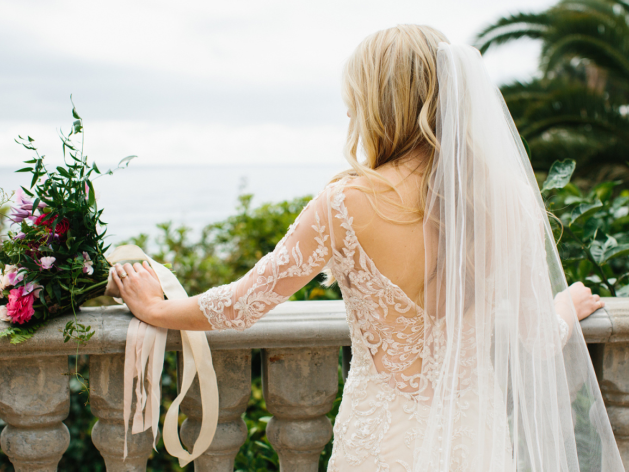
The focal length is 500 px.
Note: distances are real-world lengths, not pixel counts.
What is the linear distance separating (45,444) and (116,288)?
19.0 inches

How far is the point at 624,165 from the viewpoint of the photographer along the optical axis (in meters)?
7.71

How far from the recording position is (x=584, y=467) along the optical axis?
1338 mm

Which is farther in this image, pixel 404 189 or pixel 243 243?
pixel 243 243

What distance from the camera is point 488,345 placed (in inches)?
50.5

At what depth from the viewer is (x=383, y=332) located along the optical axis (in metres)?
1.34

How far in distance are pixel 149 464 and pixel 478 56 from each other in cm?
316

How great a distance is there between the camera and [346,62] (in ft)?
4.37

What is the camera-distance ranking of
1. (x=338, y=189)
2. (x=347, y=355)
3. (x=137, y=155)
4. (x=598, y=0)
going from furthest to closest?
(x=598, y=0) > (x=347, y=355) > (x=137, y=155) > (x=338, y=189)

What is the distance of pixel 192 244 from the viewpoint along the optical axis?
3.87 metres

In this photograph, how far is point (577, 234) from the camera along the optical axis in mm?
2056

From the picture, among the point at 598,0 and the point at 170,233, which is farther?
the point at 598,0

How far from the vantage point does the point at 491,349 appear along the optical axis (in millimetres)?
1329

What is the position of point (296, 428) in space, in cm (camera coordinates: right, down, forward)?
(-6, 60, 157)

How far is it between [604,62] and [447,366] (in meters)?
7.55

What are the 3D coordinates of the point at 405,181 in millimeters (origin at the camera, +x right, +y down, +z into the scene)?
(230, -138, 1262)

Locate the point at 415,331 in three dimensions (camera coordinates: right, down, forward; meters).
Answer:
(0.27, 0.25, 1.33)

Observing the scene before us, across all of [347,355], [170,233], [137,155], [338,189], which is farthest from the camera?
[170,233]

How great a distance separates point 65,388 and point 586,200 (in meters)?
2.02

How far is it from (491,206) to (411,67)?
0.40 metres

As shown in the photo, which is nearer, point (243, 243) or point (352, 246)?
point (352, 246)

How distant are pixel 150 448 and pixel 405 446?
773mm

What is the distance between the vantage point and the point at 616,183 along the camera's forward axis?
7.69ft
